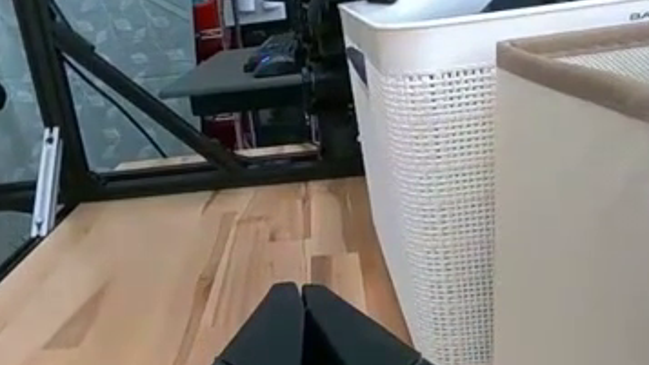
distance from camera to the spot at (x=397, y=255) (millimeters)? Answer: Roughly 406 millimeters.
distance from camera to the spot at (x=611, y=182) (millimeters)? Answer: Roughly 188 millimeters.
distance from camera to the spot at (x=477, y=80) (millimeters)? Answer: Roughly 304 millimeters.
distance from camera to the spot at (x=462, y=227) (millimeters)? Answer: Roughly 335 millimeters.
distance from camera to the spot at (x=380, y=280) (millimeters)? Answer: Roughly 493 millimeters.
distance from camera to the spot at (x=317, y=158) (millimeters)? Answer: Roughly 763 millimeters.
